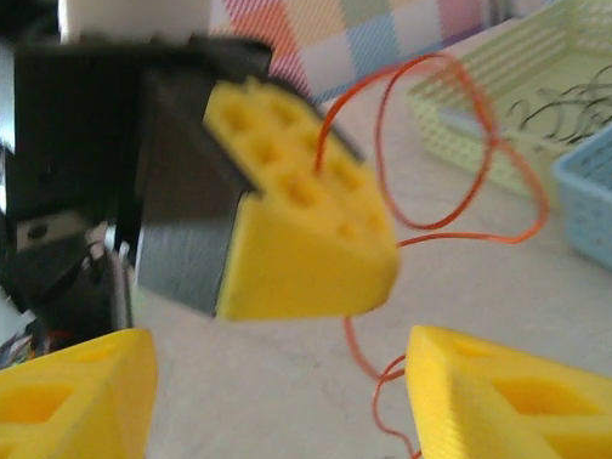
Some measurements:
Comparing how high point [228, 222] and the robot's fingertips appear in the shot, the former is higher.
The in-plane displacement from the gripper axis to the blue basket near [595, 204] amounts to 22.6 centimetres to the right and 9.5 centimetres down.
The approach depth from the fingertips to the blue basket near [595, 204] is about 22.3 centimetres.
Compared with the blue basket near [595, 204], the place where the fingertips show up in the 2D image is lower.
